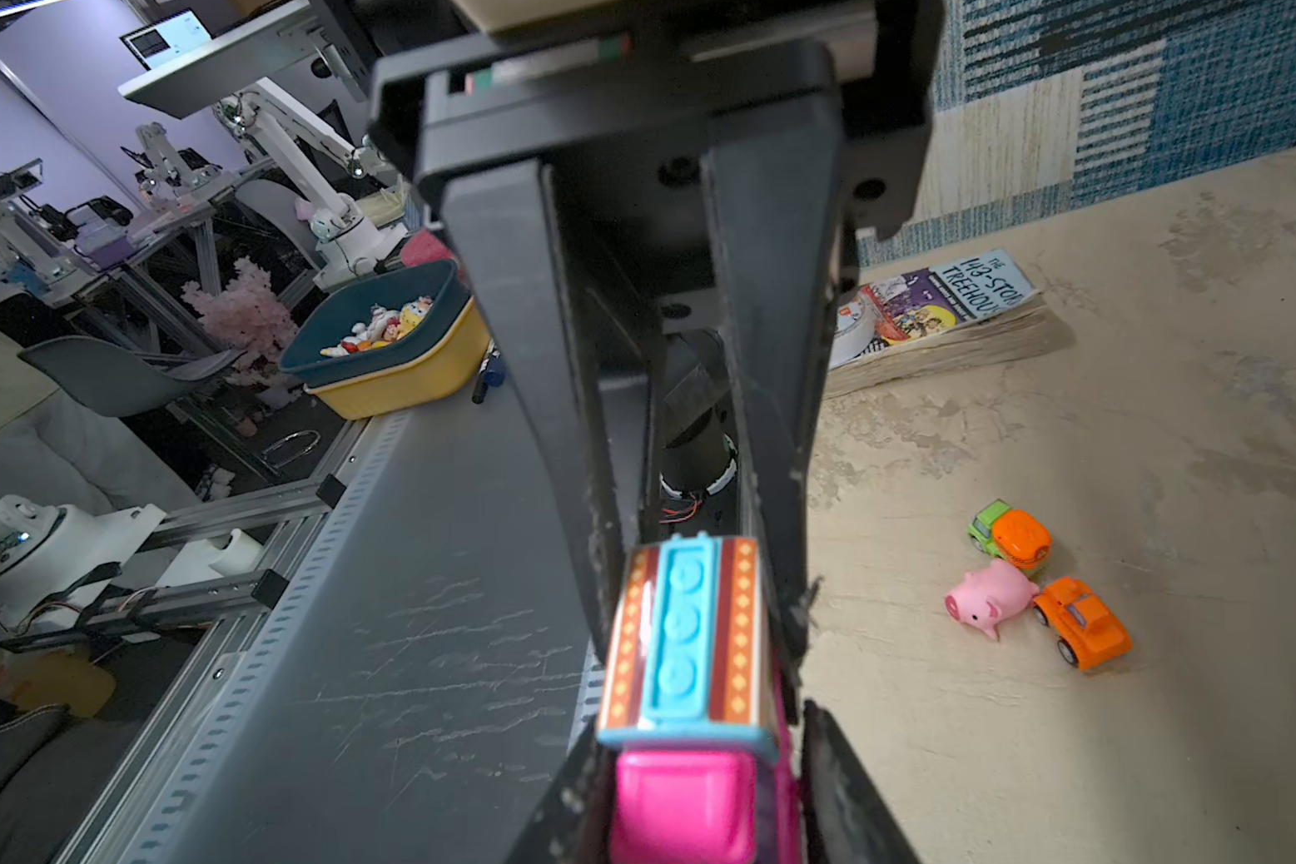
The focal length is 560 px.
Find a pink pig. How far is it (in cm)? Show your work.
Location: (995, 590)
Edges: (966, 624), (1016, 568)
Span in the image = √((1016 - 966)² + (624 - 568)²) = 75 px
True span ≈ 4.3 cm
Depth = focal length · true span / span in the image = 560 · 4.3 / 75 = 32.1 cm
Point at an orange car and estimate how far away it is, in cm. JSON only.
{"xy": [1095, 638], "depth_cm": 29.6}
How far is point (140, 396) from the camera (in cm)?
167.3
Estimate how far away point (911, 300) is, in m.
0.53
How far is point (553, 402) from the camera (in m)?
0.09
